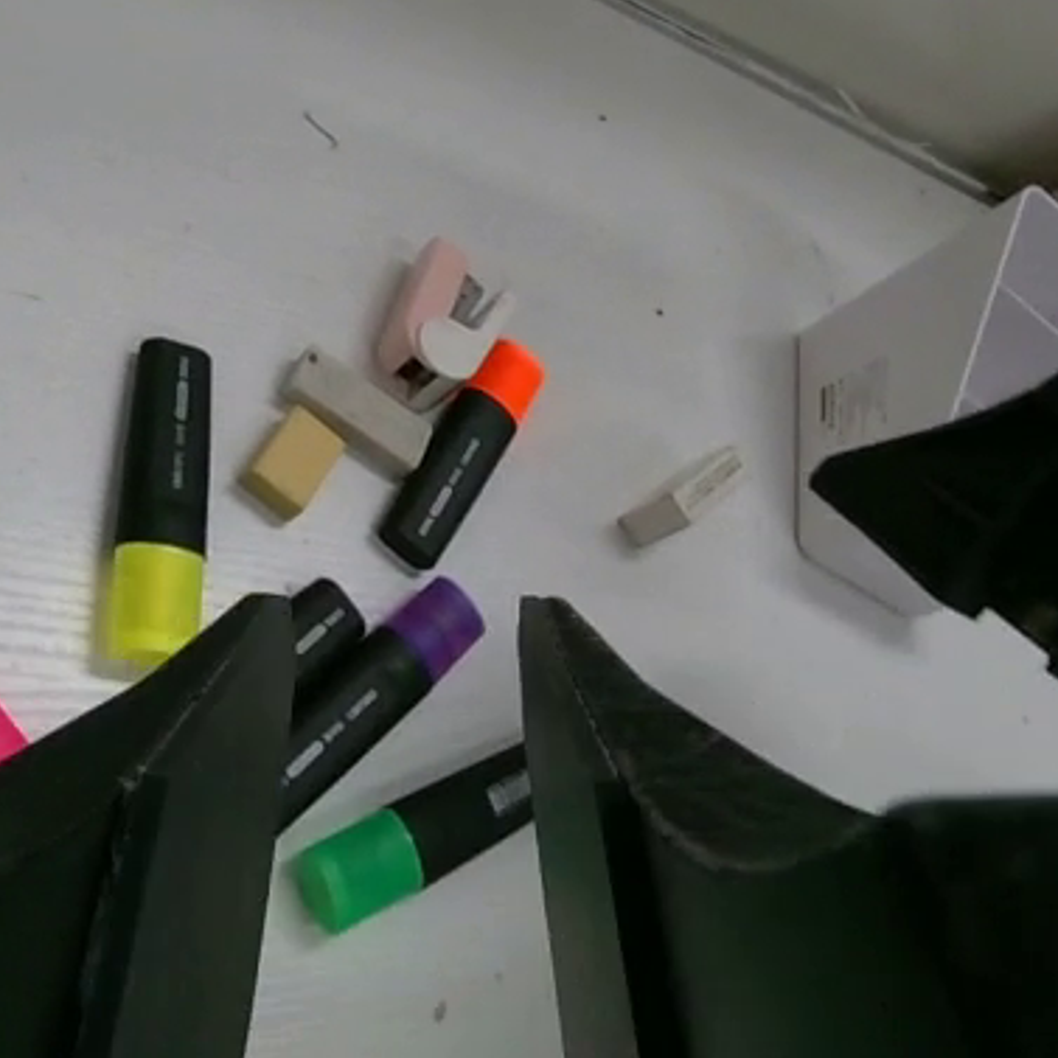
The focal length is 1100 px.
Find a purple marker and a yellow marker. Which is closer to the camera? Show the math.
Purple marker: at (402, 660), depth ≈ 35.0 cm
Yellow marker: at (161, 523), depth ≈ 31.8 cm
Depths: 31.8 < 35.0
Answer: yellow marker
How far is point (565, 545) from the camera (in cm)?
43.1
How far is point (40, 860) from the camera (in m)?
0.06
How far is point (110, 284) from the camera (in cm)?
35.7
